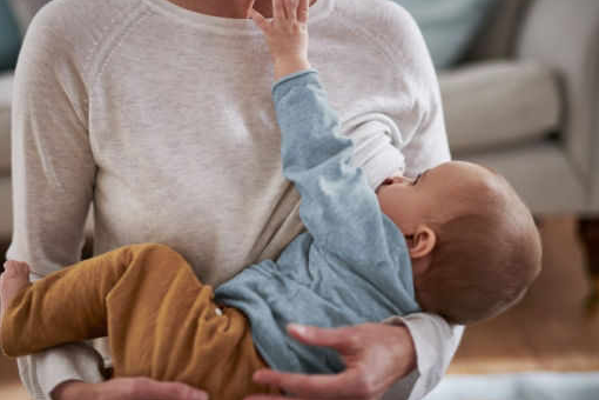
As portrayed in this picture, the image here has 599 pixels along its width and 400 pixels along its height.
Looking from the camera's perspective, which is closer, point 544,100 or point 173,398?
point 173,398

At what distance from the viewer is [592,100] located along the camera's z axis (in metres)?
2.05

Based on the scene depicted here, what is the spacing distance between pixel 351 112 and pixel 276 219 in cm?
18

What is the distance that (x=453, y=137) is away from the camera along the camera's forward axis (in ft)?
6.74

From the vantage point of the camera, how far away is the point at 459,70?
2.30m

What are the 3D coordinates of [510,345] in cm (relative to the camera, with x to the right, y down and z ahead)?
(57, 39, 210)

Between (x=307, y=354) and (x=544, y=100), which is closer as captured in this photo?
(x=307, y=354)

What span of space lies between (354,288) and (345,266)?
0.03 m

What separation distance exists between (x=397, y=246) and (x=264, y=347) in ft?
0.68

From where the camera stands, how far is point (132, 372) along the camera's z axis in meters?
0.84

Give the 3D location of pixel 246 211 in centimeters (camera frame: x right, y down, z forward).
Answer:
(-7, 1, 96)

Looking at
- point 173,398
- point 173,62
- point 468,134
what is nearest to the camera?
point 173,398

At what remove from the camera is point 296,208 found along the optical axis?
3.21ft

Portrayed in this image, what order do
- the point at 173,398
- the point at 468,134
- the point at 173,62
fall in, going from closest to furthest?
the point at 173,398
the point at 173,62
the point at 468,134

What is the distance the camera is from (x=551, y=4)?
2238 millimetres

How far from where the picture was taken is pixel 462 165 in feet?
3.22

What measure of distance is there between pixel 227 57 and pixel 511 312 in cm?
161

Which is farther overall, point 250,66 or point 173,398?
point 250,66

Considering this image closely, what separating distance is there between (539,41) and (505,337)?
86 cm

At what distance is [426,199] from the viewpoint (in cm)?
97

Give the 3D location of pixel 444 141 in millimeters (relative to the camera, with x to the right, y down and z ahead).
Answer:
(217, -87, 1141)

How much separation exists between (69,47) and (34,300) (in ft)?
1.02

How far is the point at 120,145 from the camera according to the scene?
0.95 m
